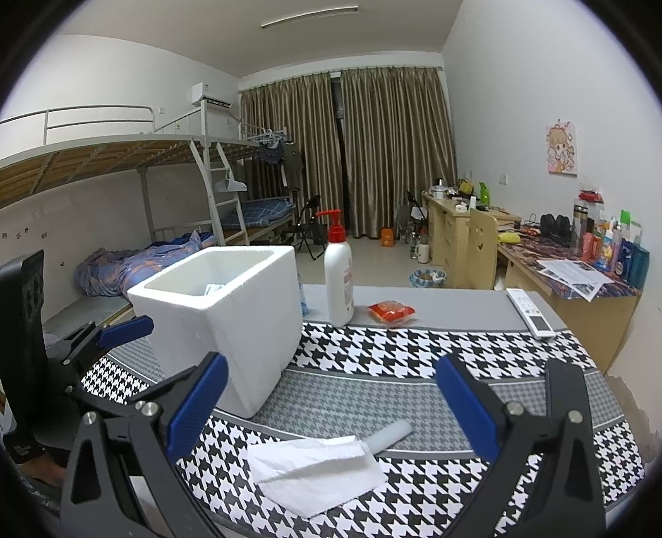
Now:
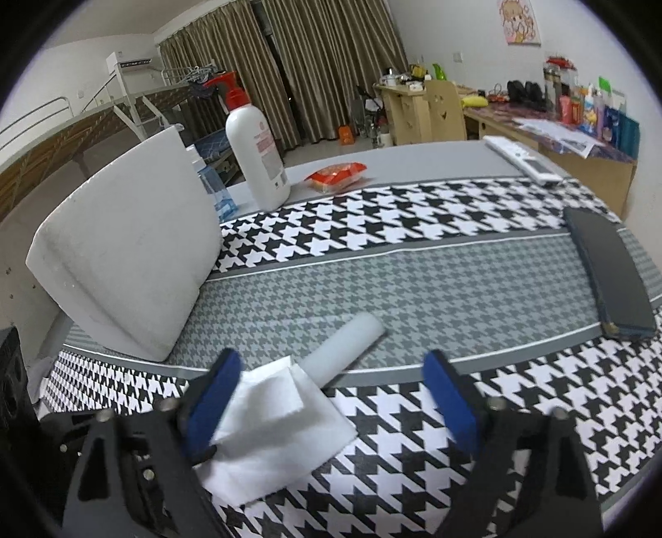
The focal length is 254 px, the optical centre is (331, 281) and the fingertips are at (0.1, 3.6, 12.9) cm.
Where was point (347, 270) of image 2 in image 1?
[393, 390]
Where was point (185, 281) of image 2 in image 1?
[276, 369]
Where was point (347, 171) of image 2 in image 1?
[401, 313]
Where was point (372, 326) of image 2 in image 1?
[405, 427]
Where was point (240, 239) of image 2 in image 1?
[313, 344]
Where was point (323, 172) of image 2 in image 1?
[382, 307]
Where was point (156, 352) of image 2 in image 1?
[248, 413]
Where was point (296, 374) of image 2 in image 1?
[361, 444]
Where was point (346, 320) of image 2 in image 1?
[390, 422]
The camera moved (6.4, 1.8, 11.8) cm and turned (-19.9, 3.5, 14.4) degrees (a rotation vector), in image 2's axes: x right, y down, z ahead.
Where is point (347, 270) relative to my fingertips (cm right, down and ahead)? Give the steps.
In image 1: (393, 390)
Lens distortion: too large to triangulate
Depth by eye ≈ 20.7 cm
Right of the camera = (x - centre x) · depth / focal length = (347 - 331) · 20.7 / 254 = 1.3 cm
Down from the camera = (y - centre y) · depth / focal length = (270 - 281) · 20.7 / 254 = -0.9 cm
From the fingertips = (right, down, depth) - fingertips = (1.3, -0.9, 20.7) - (0.1, 3.6, 12.9) = (1.2, -4.5, 7.8) cm
Would closing now pinch that exact spot? no
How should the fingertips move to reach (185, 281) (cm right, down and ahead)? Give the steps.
In image 1: (276, 369)
Lens distortion: too large to triangulate
Depth by eye ≈ 21.5 cm
Right of the camera ≈ -14.0 cm
Down from the camera ≈ -0.1 cm
From the fingertips = (right, down, depth) - fingertips = (-14.0, -0.1, 21.5) - (0.1, 3.6, 12.9) = (-14.1, -3.7, 8.6) cm
Would closing now pinch that exact spot? no
